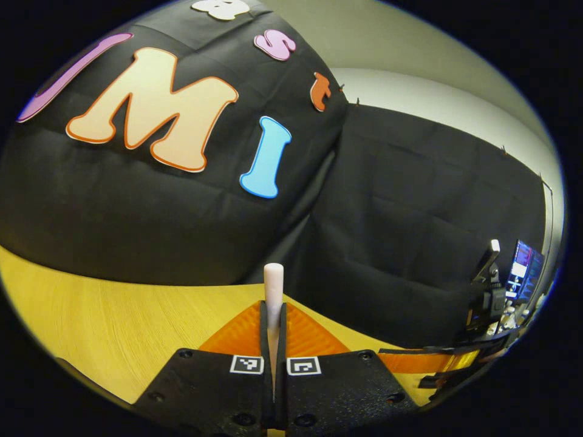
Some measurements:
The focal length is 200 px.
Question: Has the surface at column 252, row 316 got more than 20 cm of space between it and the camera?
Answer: No

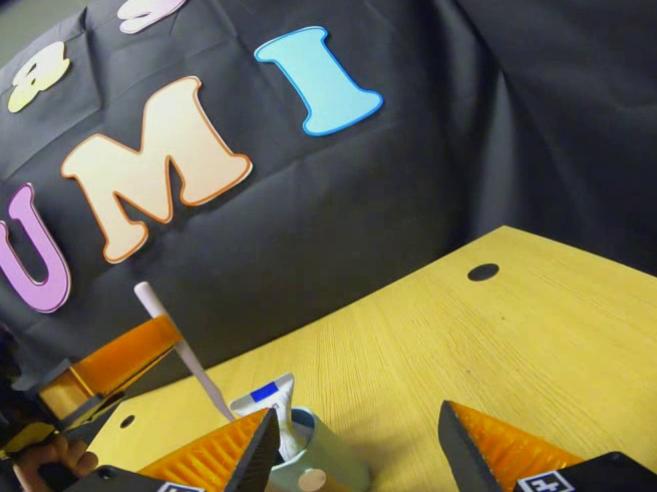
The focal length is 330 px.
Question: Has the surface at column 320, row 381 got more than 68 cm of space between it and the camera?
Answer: No

